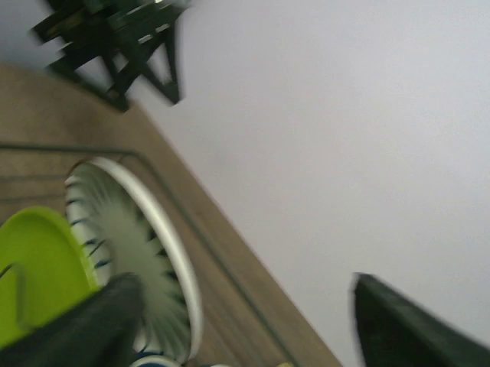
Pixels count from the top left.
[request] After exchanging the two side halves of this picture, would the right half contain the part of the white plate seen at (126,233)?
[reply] yes
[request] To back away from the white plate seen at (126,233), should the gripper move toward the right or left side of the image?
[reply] right
